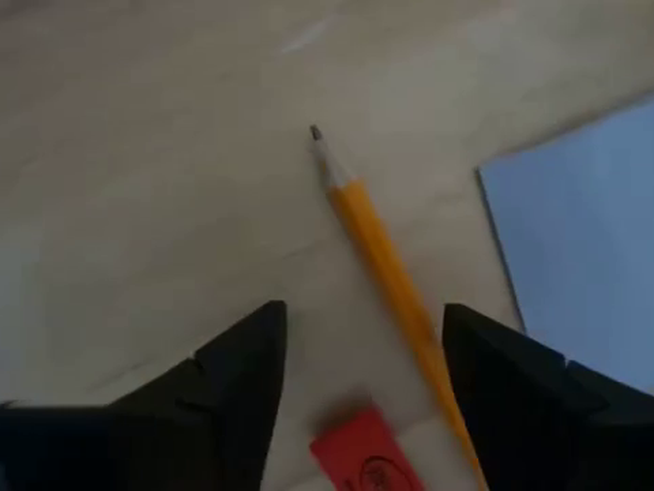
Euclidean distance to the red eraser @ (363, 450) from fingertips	1.3in
